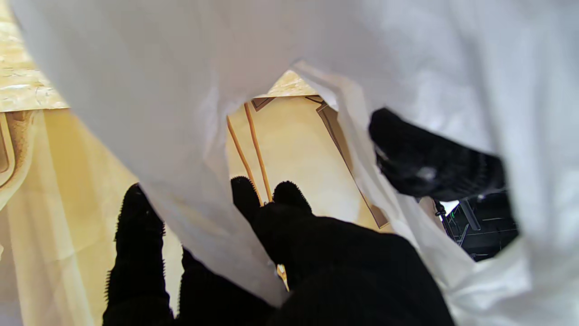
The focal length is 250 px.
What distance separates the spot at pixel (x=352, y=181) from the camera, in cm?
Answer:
Depth: 66 centimetres.
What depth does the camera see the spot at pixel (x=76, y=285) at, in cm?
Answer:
About 28 centimetres.
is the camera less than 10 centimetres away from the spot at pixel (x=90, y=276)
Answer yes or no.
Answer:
no
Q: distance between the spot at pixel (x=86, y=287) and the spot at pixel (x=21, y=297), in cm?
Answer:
Roughly 6 centimetres.
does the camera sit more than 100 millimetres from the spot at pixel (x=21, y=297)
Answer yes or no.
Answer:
yes
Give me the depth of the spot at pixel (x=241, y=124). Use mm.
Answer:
Its depth is about 580 millimetres.
